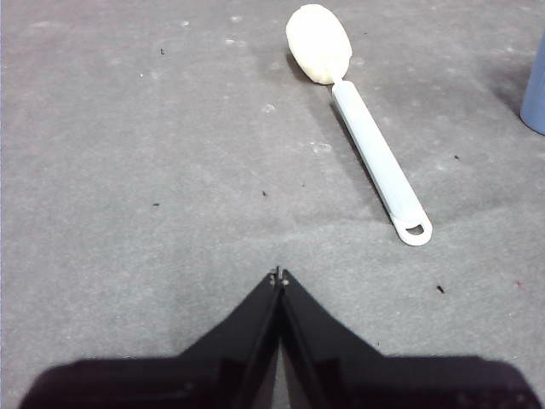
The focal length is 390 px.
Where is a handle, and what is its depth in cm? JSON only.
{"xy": [407, 215], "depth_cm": 23.6}
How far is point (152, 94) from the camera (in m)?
0.367
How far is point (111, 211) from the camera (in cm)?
25.7
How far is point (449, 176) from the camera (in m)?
0.275
